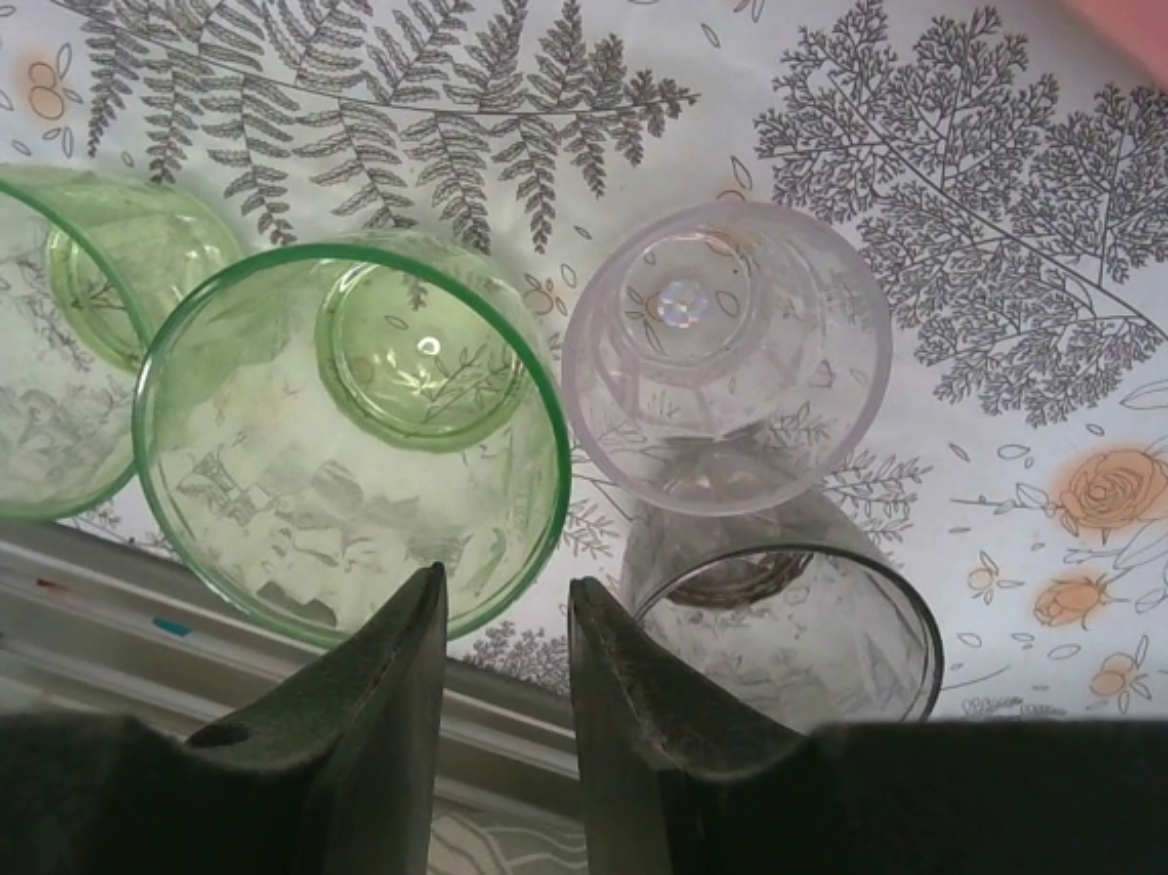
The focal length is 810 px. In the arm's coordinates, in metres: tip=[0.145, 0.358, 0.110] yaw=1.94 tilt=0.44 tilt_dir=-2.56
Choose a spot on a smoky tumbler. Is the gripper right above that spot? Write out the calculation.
Smoky tumbler: pixel (789, 628)
Spot straight below the gripper: (511, 571)
Offset right in the picture ≈ 0.081 m
Offset up in the picture ≈ -0.069 m
Picture right, in the arm's axes = (cos(yaw), sin(yaw)) = (cos(1.94), sin(1.94)) = (-0.361, 0.933)
Picture up, in the arm's axes = (-sin(yaw), cos(yaw)) = (-0.933, -0.361)
Move = offset right × picture right + offset up × picture up = 0.081 × (-0.361, 0.933) + (-0.069) × (-0.933, -0.361) = (0.035, 0.100) m
New position = tip + move = (0.145, 0.358) + (0.035, 0.100) = (0.180, 0.458) m
Length of the move = √(0.035² + 0.100²) = 0.106 m
Lined up (within 0.02 m)? 0.106 ≥ 0.02, so no
